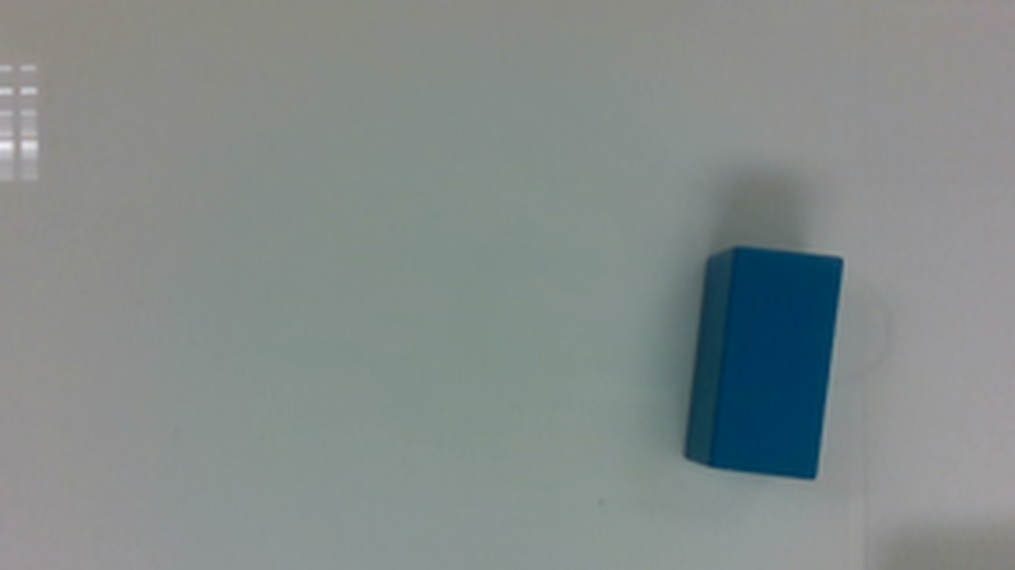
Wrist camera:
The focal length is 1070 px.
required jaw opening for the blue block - 3.6 centimetres.
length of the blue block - 5.9 centimetres.
